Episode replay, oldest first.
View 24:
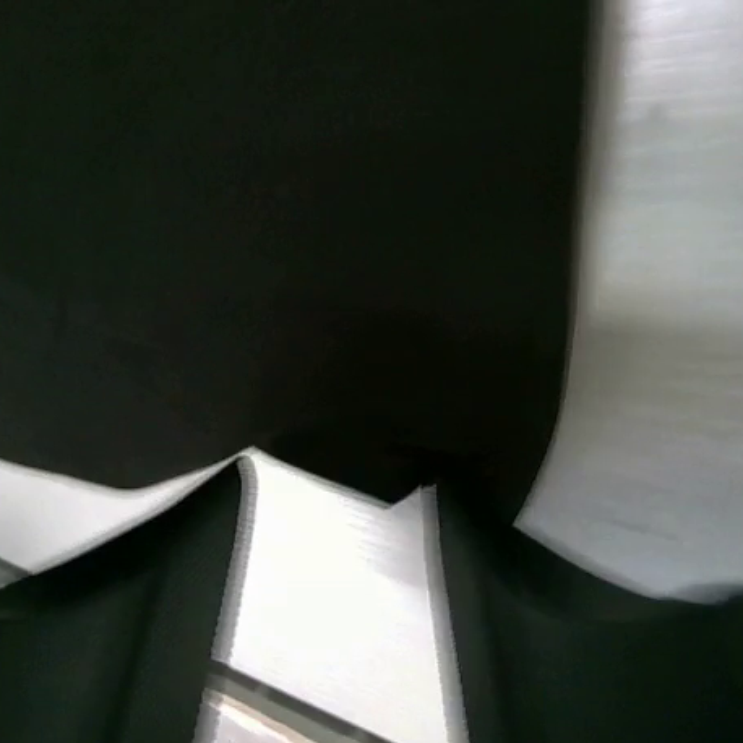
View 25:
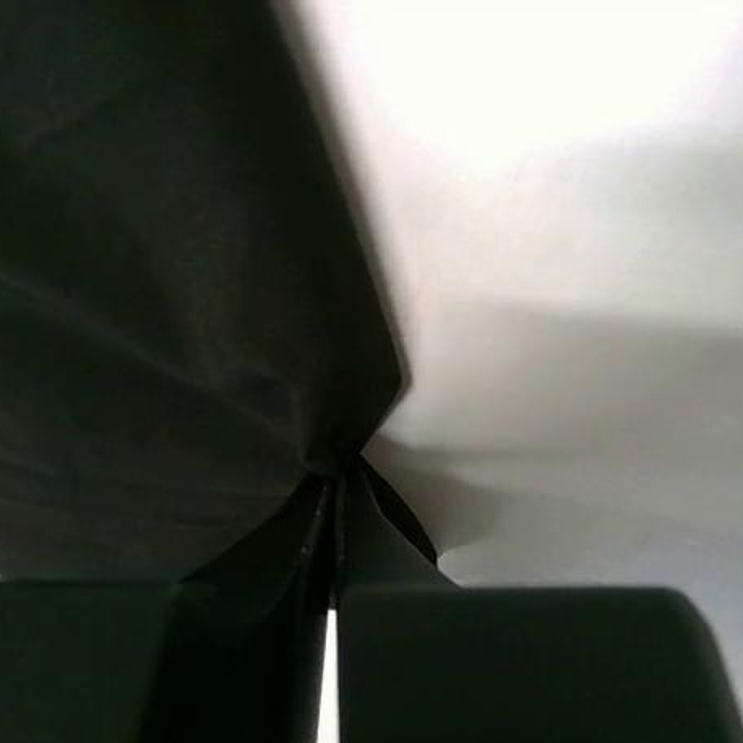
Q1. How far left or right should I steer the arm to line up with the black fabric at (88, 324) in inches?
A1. From here, 2.4 inches left.

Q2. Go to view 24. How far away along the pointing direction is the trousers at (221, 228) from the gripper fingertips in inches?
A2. Roughly 1.2 inches ahead of the tips.

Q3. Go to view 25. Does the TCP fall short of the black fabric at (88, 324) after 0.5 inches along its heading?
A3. Yes

